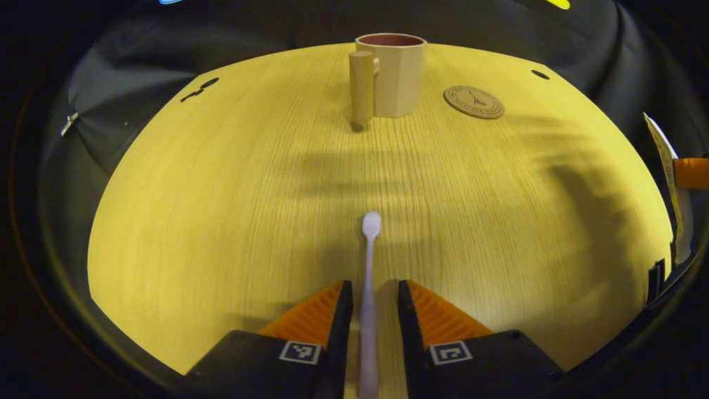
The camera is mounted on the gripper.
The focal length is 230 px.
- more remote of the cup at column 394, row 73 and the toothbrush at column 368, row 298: The cup.
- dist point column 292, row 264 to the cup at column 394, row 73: 0.205 m.
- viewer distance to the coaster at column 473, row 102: 0.239 m.
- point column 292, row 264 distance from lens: 0.153 m.
